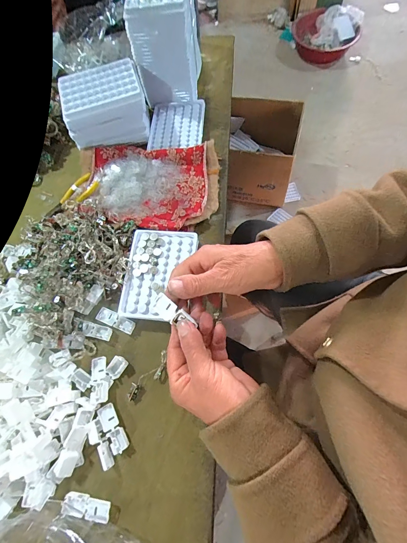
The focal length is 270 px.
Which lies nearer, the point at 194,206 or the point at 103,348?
the point at 103,348

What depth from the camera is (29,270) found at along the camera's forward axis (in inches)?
15.74

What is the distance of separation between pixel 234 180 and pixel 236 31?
4.215 feet

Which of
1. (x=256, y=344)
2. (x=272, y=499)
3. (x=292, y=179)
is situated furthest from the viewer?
(x=292, y=179)

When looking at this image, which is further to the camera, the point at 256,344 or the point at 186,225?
the point at 256,344

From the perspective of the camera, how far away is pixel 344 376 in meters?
0.232

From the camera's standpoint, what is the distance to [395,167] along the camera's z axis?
4.305 feet

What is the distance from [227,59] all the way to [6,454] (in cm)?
73.3

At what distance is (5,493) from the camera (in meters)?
0.305

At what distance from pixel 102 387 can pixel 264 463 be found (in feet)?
0.724

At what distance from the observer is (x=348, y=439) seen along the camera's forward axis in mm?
201

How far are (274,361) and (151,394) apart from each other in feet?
0.681

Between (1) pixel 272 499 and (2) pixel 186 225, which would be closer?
(1) pixel 272 499

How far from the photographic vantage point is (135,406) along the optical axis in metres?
0.345

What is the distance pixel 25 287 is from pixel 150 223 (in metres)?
0.199

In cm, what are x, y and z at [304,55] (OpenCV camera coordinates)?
(54.3, -116.4, 147.2)

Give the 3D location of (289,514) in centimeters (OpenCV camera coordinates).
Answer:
(6.5, 18.2, 20.5)

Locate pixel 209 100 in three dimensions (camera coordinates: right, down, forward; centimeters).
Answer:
(1.1, -33.1, 52.9)

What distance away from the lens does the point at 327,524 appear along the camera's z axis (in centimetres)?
20.0

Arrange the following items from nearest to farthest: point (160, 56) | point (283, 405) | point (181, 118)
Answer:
point (283, 405)
point (160, 56)
point (181, 118)

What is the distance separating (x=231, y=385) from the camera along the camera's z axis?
9.66 inches

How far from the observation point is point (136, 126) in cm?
46.5

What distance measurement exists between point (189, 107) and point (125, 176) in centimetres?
19.3
